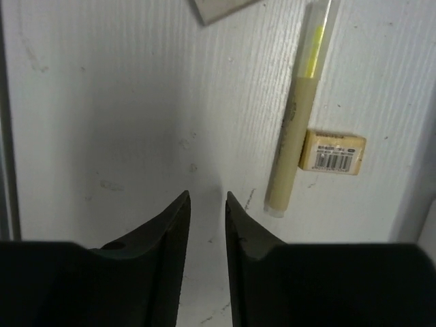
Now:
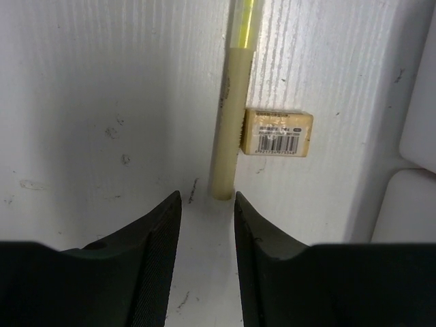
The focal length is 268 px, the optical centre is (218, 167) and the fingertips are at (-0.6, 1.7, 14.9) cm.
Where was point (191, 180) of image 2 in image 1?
[248, 190]
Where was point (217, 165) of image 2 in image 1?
[277, 178]
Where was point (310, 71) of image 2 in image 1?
[364, 99]
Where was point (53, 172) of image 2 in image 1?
[129, 175]
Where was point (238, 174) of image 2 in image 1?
[294, 187]
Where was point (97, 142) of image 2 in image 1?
[171, 151]
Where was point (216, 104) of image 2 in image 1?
[280, 125]
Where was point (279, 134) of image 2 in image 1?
[335, 153]
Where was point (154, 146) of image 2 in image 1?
[220, 158]
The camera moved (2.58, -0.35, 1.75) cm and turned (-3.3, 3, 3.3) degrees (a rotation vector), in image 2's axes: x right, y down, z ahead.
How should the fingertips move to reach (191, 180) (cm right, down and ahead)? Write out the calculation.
In image 1: (248, 190)
Lens distortion: small
Without the rotation = (248, 190) rotated by (3.3, -3, -3.3) degrees = (235, 173)
Disparity in x = 235 - 191 = 44 px
Pixels from centre = 235 - 218 = 17 px
Depth = (focal length * move right - pixels from centre * move ahead) / disparity = (268 * 2.58 - 17 * 1.75) / 44 = (691.44 - 29.75) / 44 = 661.69 / 44 = 15.0 cm
Right of the camera = (x - centre x) * depth / focal length = (191 - 218) * 15.0 / 268 = -1.5 cm
Down from the camera = (y - centre y) * depth / focal length = (180 - 167) * 15.0 / 268 = 0.7 cm
Offset = (right, down, depth) - fingertips = (-1.5, 0.7, 15.0) - (-0.6, 1.7, 14.9) = (-0.9, -1.0, 0.1) cm
Between the fingers? maybe
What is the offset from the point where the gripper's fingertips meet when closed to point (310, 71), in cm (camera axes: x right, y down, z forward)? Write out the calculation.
In image 1: (364, 99)
Lens distortion: small
Without the rotation = (364, 99) rotated by (3.3, -3, -3.3) degrees = (344, 76)
Disparity in x = 344 - 310 = 34 px
Pixels from centre = 344 - 218 = 126 px
Depth = (focal length * move right - pixels from centre * move ahead) / disparity = (268 * 2.58 - 126 * 1.75) / 34 = (691.44 - 220.5) / 34 = 470.94 / 34 = 13.9 cm
Right of the camera = (x - centre x) * depth / focal length = (310 - 218) * 13.9 / 268 = 4.8 cm
Down from the camera = (y - centre y) * depth / focal length = (71 - 167) * 13.9 / 268 = -5.0 cm
Offset = (right, down, depth) - fingertips = (4.8, -5.0, 13.9) - (-0.6, 1.7, 14.9) = (5.4, -6.7, -1.0) cm
Between the fingers? no
